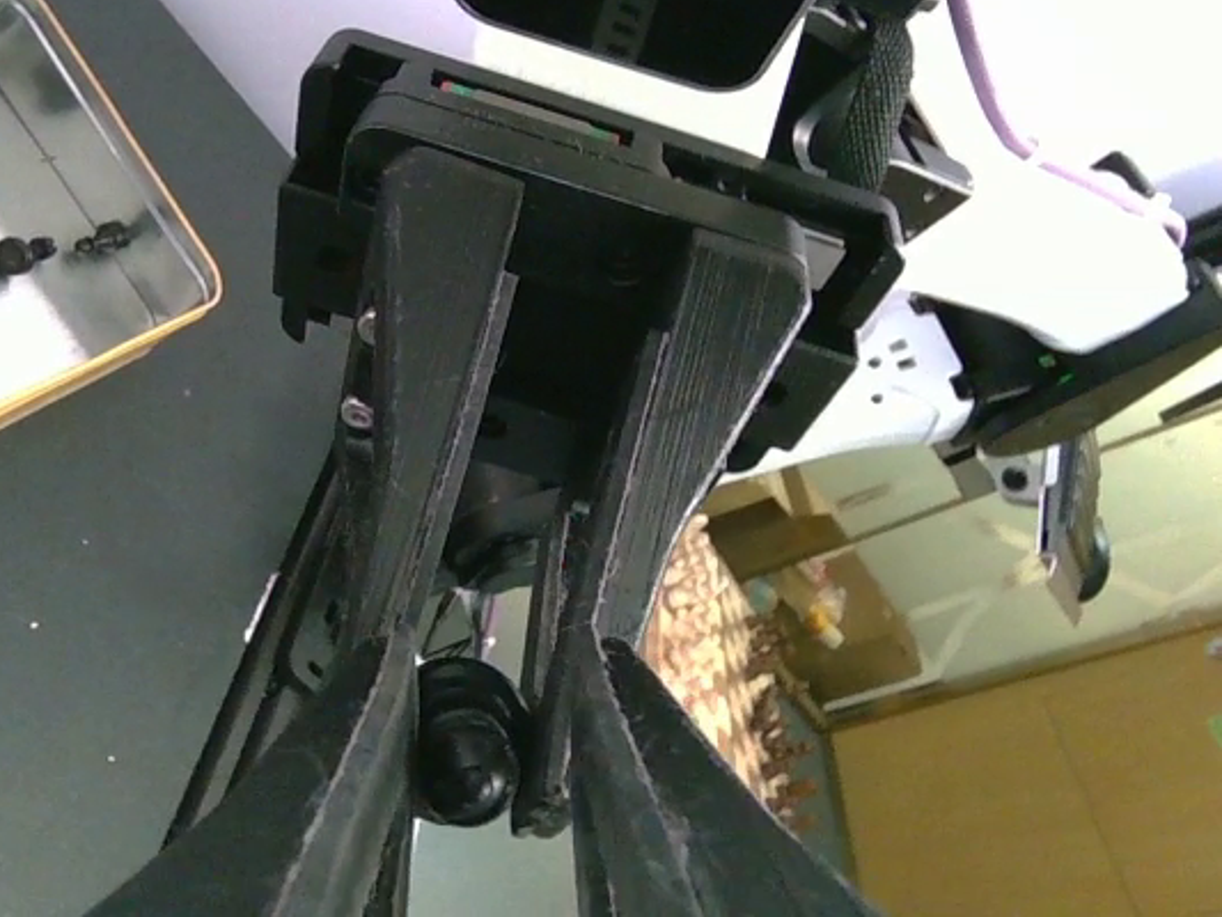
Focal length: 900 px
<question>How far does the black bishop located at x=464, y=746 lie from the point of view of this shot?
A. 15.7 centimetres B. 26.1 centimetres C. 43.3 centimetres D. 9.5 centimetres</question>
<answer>D</answer>
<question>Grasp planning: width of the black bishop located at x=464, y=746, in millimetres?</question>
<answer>12 millimetres</answer>
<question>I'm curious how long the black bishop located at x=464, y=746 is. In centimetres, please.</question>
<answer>1.8 centimetres</answer>
